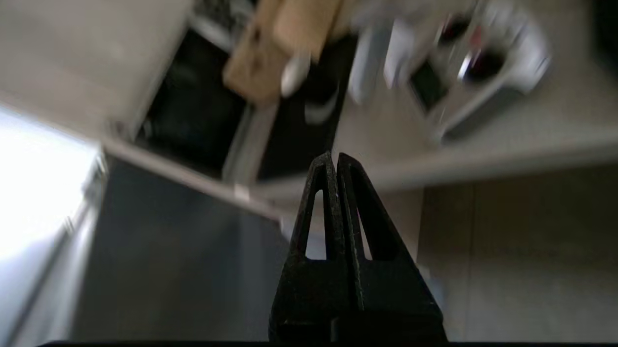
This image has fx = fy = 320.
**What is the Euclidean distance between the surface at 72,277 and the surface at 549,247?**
49 inches

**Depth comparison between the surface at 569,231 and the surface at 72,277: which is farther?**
the surface at 569,231

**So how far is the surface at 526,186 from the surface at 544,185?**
2 inches

